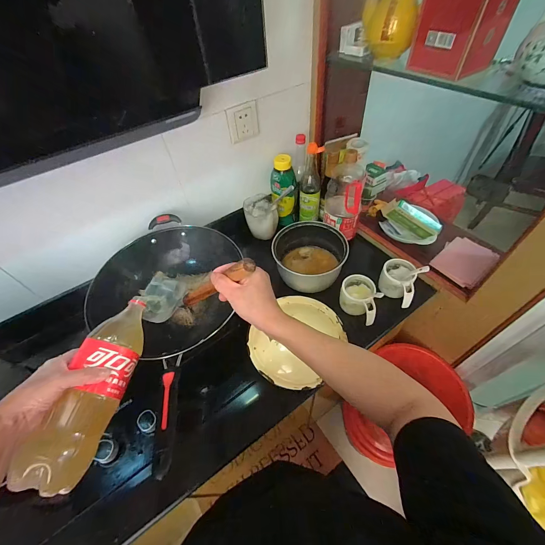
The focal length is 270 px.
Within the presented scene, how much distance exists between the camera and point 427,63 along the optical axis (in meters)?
0.53

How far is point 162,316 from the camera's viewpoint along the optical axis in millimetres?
532

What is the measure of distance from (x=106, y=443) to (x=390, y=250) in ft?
2.88

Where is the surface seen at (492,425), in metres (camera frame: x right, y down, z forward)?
(0.674, 0.468, 0.811)

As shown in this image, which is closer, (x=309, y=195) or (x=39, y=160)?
(x=39, y=160)

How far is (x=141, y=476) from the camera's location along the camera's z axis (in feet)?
1.77

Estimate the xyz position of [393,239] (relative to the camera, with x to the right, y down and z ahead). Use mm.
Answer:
(393, -107, 862)

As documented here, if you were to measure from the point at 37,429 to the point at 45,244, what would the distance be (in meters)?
0.48

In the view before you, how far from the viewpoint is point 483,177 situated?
62.61 inches

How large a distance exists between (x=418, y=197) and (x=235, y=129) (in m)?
0.80

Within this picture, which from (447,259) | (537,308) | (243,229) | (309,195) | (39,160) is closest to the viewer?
(39,160)

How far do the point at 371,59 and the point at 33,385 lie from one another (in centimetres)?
91.4

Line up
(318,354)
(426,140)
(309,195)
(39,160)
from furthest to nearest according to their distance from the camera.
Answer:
(426,140) > (309,195) > (39,160) > (318,354)

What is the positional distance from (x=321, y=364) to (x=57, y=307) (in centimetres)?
77.6

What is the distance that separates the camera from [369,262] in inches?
35.71

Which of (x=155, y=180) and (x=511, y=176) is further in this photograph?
(x=511, y=176)

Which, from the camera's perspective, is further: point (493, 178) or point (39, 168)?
point (493, 178)

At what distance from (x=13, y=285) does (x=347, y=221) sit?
89.1 cm

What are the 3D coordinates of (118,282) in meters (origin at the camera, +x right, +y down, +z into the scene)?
(-0.346, 0.023, 0.598)

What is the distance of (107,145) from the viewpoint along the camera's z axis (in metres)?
0.52

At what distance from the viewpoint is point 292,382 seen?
0.60 metres

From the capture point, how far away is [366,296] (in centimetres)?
68.8

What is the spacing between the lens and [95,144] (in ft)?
1.65
